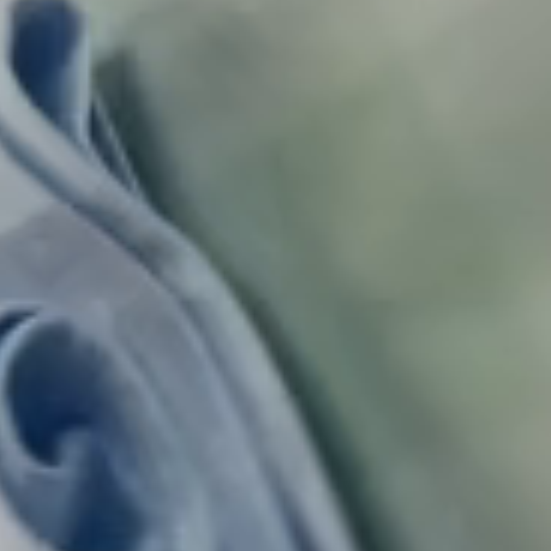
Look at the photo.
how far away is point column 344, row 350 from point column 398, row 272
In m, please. 0.016m
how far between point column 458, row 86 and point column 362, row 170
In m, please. 0.018m
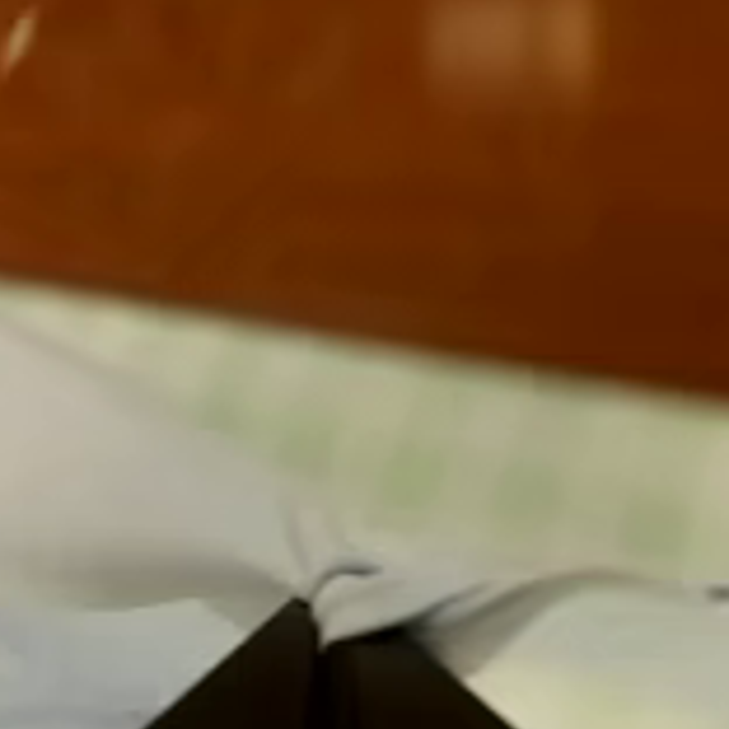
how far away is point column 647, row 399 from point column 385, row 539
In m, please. 0.183m
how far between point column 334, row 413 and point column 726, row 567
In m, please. 0.261m
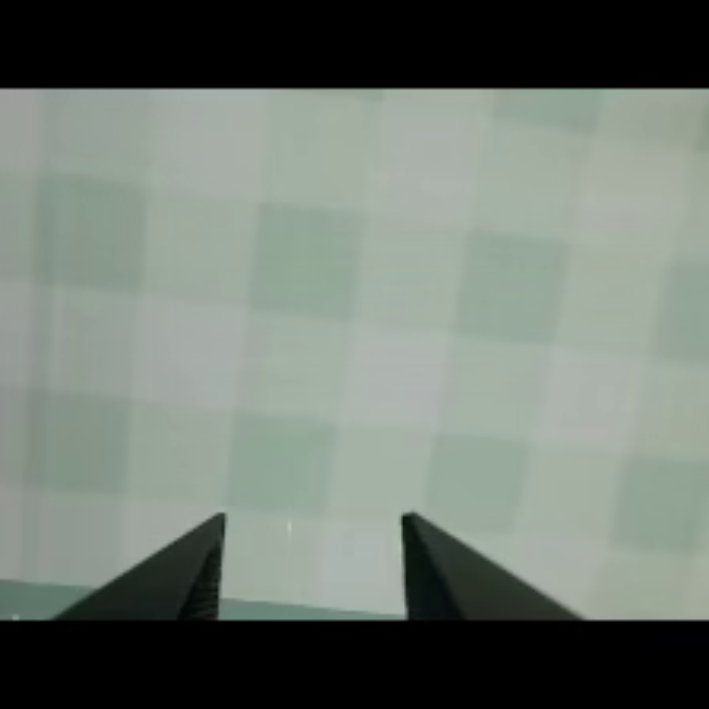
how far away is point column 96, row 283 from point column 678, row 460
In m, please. 0.258m
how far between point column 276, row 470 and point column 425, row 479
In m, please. 0.064m
